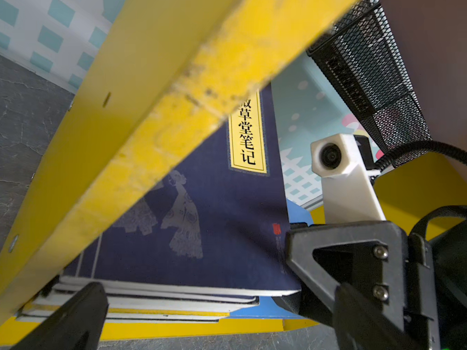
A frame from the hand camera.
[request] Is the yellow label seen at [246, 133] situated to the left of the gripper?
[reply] No
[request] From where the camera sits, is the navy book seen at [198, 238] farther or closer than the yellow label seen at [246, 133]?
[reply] closer
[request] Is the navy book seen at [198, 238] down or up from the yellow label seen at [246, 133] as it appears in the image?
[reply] down
